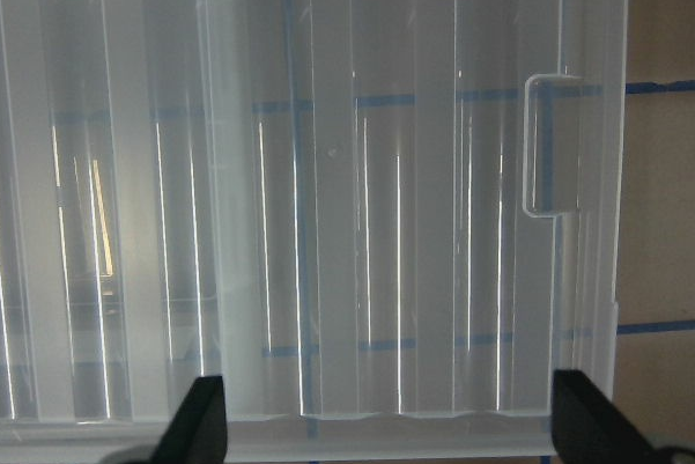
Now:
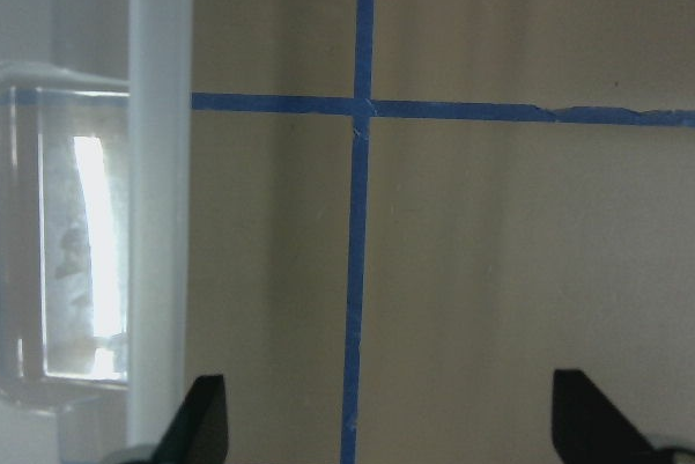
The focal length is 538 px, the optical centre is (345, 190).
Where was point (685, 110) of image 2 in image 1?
out of view
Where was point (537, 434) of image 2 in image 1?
[668, 297]
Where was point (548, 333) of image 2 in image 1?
[671, 228]
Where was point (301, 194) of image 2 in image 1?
[510, 151]
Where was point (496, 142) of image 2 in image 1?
[631, 107]
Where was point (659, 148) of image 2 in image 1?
out of view
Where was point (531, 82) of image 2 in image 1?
[650, 68]
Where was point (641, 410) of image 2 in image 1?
out of view
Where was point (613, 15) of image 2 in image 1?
out of view
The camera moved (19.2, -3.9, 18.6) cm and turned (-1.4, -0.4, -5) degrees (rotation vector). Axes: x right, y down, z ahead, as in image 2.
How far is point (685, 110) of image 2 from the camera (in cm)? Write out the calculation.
Match in image 1: out of view, so can't triangulate
Depth ≈ 32.0 cm
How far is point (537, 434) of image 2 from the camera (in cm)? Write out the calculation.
Match in image 1: (668, 297)
Lens distortion: small
Corrected for the turn = (668, 297) rotated by (1.4, 0.4, 5) degrees = (661, 312)
Disparity in x = 661 − 537 = 124 px
Pixels from centre = 661 − 345 = 316 px
Depth = (focal length × move right − pixels from centre × move ahead) ÷ disparity = (538 × 19.2 − 316 × 18.6) ÷ 124 = (10329.6 − 5877.6) ÷ 124 = 4452 ÷ 124 = 35.9 cm
